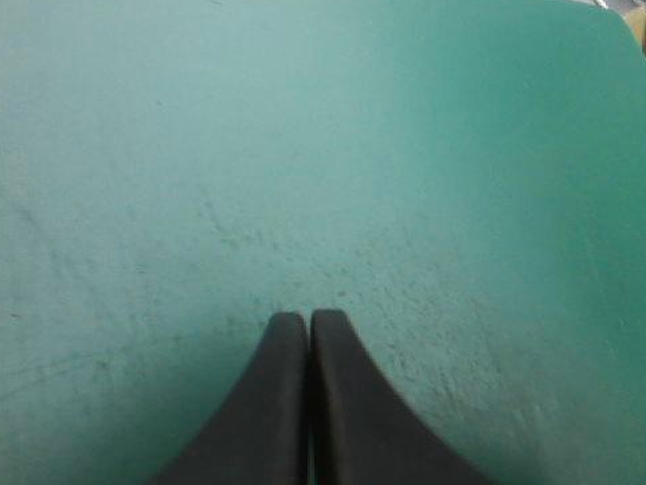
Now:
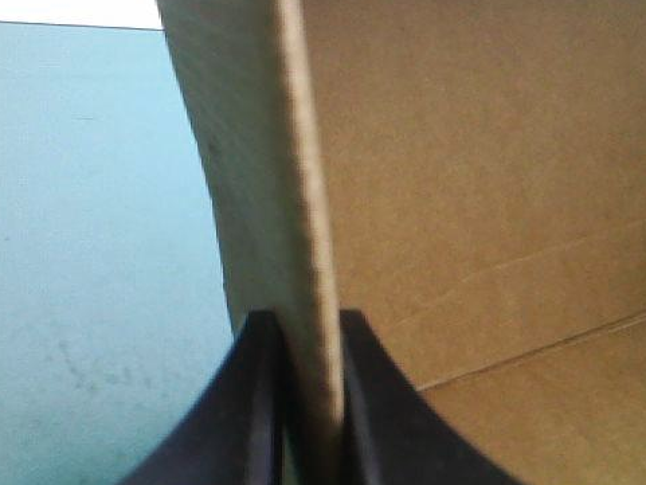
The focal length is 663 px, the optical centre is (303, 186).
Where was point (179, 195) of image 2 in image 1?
[293, 89]
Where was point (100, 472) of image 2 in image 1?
[243, 316]
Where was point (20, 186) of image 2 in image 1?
[164, 55]
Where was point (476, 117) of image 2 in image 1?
out of view
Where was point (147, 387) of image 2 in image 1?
[275, 253]
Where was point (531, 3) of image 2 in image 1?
out of view
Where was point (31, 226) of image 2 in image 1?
[175, 94]
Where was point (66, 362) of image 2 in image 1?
[212, 220]
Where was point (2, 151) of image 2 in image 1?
[145, 18]
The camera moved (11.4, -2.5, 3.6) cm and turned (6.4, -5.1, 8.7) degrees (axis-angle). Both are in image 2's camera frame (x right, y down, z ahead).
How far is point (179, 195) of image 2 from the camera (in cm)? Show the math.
In image 1: (293, 89)
Lens distortion: small
Corrected for the turn = (293, 89) rotated by (-6.4, 5.1, -8.7) degrees = (343, 162)
Shift in x = 343 - 179 = 164 px
Pixels from centre = 343 - 303 = 40 px
Depth = (focal length * move right - pixels from centre * move ahead) / shift = (663 * 11.4 - 40 * 3.6) / 164 = (7558.2 - 144) / 164 = 7414.2 / 164 = 45.2 cm
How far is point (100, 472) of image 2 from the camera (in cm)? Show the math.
In image 1: (243, 316)
Lens distortion: small
Corrected for the turn = (243, 316) rotated by (-6.4, 5.1, -8.7) degrees = (328, 398)
Shift in x = 328 - 100 = 228 px
Pixels from centre = 328 - 303 = 25 px
Depth = (focal length * move right - pixels from centre * move ahead) / shift = (663 * 11.4 - 25 * 3.6) / 228 = (7558.2 - 90) / 228 = 7468.2 / 228 = 32.8 cm
